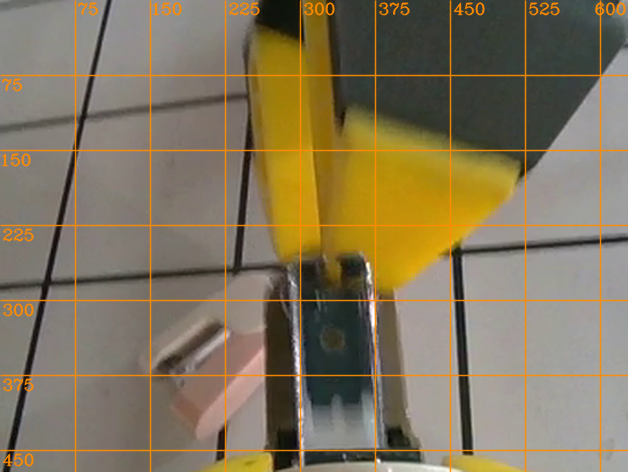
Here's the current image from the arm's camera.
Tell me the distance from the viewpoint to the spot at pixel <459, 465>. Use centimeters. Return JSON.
{"value_cm": 8.5}

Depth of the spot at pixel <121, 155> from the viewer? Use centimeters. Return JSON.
{"value_cm": 38.3}

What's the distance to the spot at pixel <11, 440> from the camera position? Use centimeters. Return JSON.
{"value_cm": 32.5}

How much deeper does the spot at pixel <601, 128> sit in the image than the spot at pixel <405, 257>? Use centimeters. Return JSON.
{"value_cm": 18.1}

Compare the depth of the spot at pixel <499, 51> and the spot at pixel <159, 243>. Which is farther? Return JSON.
{"value": "spot at pixel <159, 243>"}

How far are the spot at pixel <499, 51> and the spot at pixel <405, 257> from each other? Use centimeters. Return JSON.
{"value_cm": 4.1}

